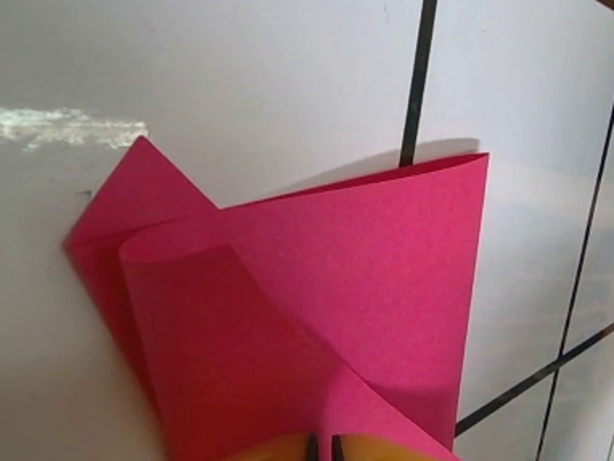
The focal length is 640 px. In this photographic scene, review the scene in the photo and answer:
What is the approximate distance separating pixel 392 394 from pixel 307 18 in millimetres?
65

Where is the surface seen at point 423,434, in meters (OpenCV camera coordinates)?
(0.022, 0.038, 0.118)

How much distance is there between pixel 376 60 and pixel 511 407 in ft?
0.37

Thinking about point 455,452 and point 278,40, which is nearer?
point 278,40

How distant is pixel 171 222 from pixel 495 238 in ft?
0.28

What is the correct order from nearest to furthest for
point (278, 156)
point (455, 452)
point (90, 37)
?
point (90, 37) < point (278, 156) < point (455, 452)

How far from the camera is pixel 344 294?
9.3 cm

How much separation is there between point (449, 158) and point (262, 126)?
0.149ft

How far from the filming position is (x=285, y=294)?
84mm

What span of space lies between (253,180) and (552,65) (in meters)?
0.09

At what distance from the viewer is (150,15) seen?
0.202 ft

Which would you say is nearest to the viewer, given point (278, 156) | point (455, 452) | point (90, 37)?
point (90, 37)

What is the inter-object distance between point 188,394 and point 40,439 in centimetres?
1.7

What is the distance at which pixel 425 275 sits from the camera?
0.11m

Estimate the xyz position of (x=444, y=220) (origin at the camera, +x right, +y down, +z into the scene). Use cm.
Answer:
(2.3, -0.2, 10.8)

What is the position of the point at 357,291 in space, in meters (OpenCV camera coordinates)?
(0.008, 0.009, 0.095)

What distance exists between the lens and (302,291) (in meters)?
0.09

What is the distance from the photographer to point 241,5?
0.07m

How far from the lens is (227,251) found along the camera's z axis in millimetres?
74

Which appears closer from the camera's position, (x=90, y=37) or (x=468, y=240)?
(x=90, y=37)

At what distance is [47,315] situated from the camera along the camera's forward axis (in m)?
0.06

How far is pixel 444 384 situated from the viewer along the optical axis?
12.4 centimetres
